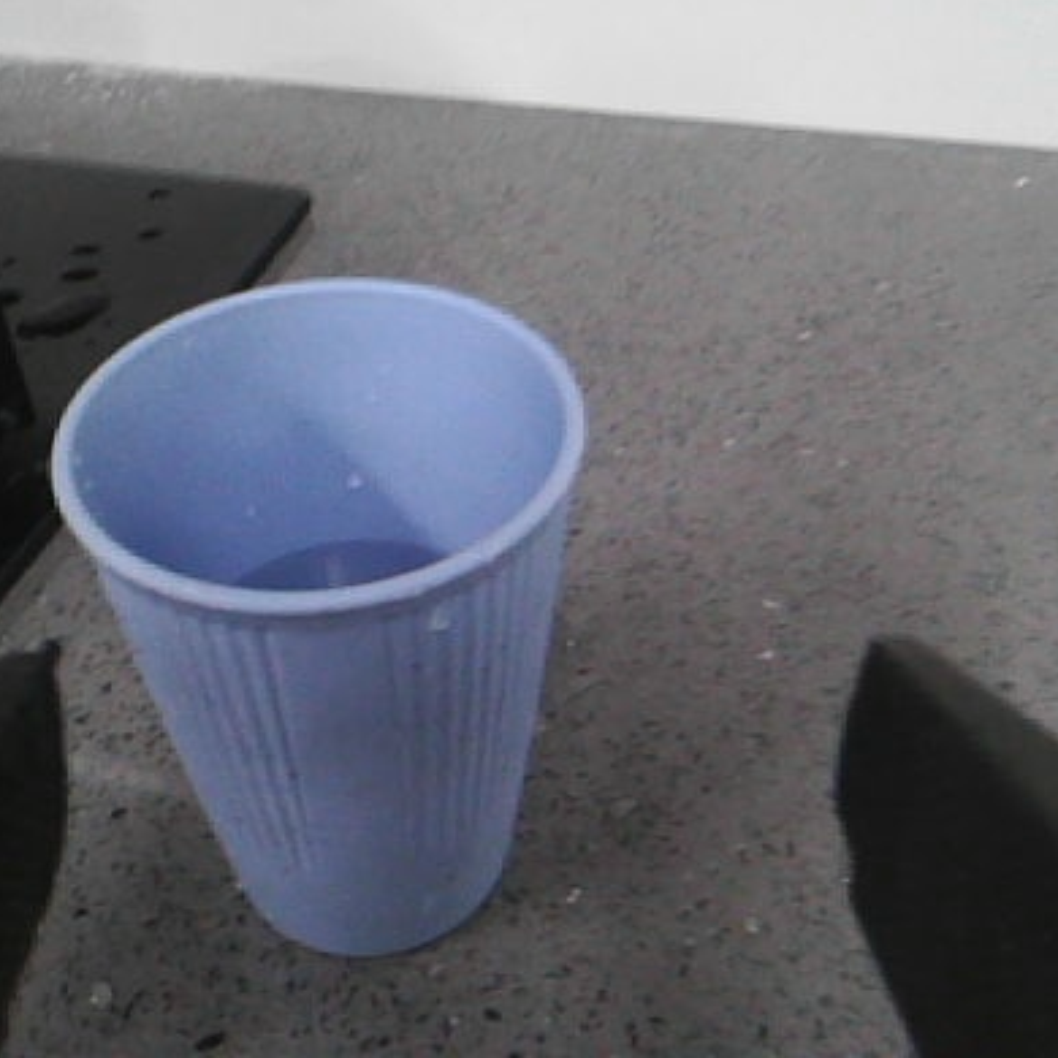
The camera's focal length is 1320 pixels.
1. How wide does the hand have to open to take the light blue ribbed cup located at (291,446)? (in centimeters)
7.1
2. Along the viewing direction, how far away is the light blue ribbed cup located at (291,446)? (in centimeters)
24.8
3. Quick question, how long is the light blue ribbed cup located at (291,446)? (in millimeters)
112
